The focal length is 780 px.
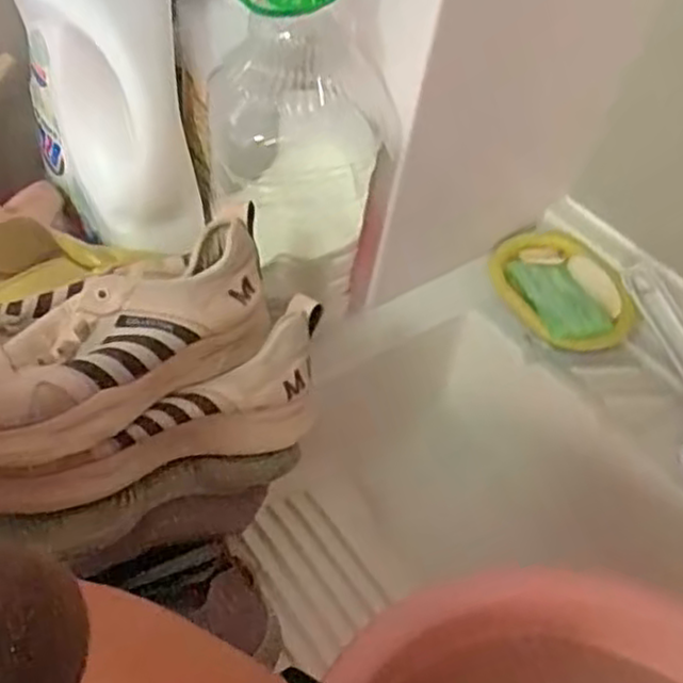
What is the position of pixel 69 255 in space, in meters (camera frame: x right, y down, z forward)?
(-0.194, -0.061, 0.538)

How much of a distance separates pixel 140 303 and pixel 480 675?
0.346m

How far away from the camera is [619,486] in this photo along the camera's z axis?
674 mm

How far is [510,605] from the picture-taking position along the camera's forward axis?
1.802 ft

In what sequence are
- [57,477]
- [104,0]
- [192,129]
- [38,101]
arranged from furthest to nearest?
[192,129] → [38,101] → [104,0] → [57,477]

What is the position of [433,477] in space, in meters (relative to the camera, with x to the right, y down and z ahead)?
(0.077, 0.123, 0.709)

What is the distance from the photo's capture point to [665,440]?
0.719 meters

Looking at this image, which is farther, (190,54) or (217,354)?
(190,54)

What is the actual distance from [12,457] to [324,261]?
0.314 metres

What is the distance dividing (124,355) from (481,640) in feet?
1.052

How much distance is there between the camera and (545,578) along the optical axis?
549mm

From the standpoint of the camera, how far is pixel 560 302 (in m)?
0.739

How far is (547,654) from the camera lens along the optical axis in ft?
1.783

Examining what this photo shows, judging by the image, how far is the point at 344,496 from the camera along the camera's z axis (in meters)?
0.716

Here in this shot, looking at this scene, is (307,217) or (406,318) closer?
(307,217)

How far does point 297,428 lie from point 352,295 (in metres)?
0.191

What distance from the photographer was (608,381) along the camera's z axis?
2.398ft

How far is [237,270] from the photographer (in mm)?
493

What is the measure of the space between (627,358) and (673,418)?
63 mm

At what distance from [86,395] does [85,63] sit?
0.289 metres

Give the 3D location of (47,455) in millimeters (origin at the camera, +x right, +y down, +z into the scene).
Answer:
(-155, 60, 389)

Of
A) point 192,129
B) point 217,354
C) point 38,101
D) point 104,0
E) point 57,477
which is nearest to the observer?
point 57,477

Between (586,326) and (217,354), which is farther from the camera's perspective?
(586,326)
